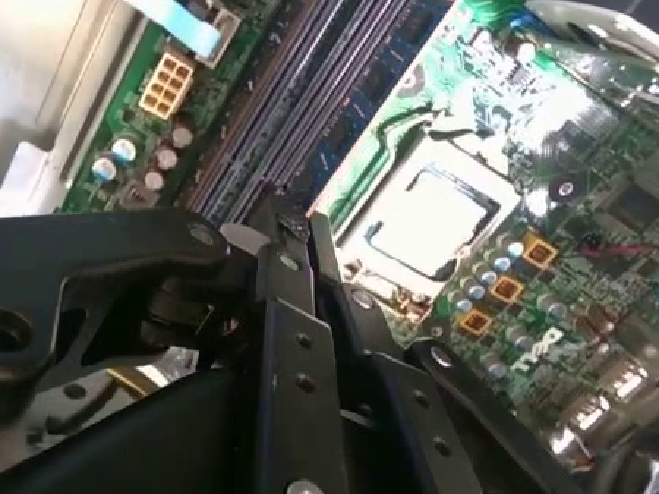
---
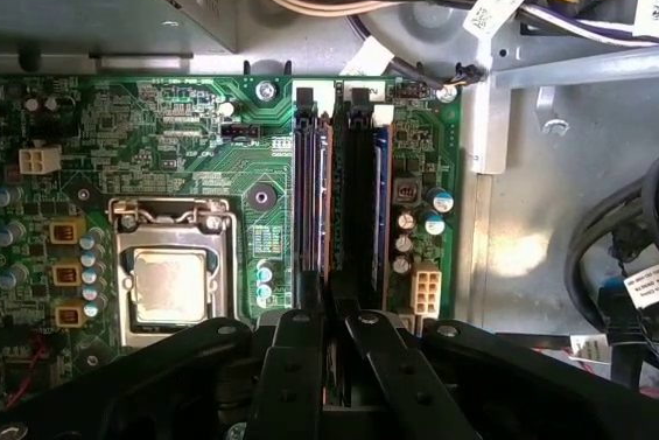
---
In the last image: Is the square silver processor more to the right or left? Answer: left
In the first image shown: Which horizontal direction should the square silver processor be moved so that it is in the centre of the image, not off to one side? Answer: left
